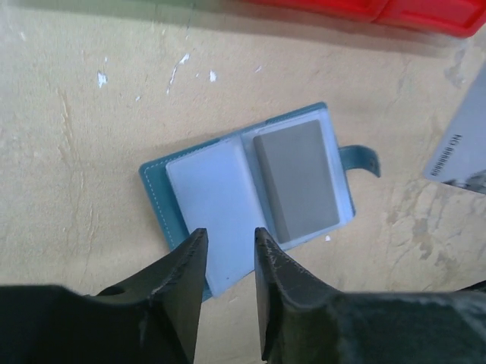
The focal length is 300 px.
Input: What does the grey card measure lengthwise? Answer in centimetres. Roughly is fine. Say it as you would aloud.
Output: Nine centimetres
